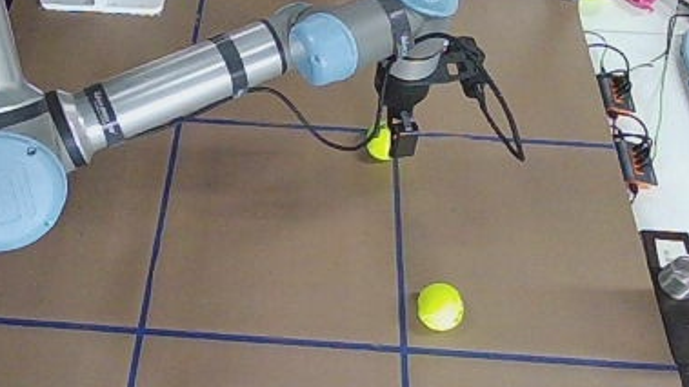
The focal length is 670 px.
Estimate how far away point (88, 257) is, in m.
1.093
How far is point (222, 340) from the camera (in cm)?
101.3
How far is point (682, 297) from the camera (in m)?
1.085
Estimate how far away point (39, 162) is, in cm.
60.3
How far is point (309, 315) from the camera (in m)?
1.035
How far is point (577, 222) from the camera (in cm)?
112.8
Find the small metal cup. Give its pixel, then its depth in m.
(680, 277), 1.080 m
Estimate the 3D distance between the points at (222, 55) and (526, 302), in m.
0.628
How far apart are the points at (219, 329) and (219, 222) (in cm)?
18.3
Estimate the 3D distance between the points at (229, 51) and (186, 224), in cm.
40.7
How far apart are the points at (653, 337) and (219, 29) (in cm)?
94.3
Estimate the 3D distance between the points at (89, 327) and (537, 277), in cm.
70.7
